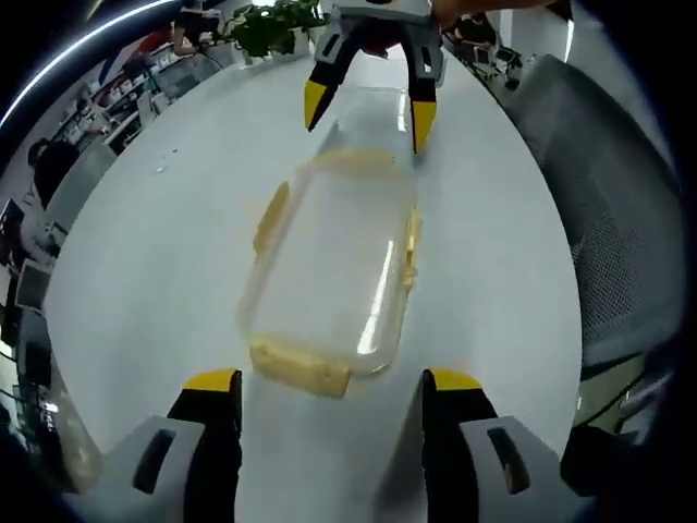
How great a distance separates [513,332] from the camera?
0.125 meters

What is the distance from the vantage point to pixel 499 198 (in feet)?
0.584

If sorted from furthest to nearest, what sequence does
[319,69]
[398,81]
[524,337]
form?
1. [398,81]
2. [319,69]
3. [524,337]

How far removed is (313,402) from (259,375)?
1.58 inches

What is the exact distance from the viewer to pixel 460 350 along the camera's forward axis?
12.7 centimetres

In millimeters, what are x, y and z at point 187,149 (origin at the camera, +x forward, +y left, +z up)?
(307, 279, 206)

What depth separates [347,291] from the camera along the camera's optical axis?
0.154 m

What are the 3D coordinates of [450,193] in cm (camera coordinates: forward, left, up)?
(18.6, -9.6, 6.4)

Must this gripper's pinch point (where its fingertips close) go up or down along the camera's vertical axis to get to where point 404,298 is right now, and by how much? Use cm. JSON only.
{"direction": "up", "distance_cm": 2.9}

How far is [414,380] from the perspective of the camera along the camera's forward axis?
12.3 centimetres

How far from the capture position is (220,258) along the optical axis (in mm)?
181

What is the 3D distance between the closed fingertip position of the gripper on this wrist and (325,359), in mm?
16

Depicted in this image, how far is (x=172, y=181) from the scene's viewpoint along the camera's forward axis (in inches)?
10.39

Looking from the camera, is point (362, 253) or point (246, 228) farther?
point (246, 228)

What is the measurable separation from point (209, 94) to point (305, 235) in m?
0.769

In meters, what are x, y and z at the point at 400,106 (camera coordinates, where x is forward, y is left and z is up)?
(0.274, -0.084, 0.232)

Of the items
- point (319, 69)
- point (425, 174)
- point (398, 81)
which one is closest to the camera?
point (319, 69)

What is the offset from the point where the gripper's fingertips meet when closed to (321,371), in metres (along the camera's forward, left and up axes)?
(0.008, 0.011, -0.015)

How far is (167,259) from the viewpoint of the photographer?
19.2cm

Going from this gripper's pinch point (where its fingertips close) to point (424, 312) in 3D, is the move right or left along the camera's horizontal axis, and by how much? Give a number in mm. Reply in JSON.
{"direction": "right", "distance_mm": 55}

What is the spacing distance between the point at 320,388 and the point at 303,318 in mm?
47

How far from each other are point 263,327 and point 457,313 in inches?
5.24

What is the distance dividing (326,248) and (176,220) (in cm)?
19.3

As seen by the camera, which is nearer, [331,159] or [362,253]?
[362,253]

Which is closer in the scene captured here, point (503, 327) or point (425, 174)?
point (503, 327)

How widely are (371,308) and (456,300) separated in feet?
0.194

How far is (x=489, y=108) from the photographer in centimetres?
27.3
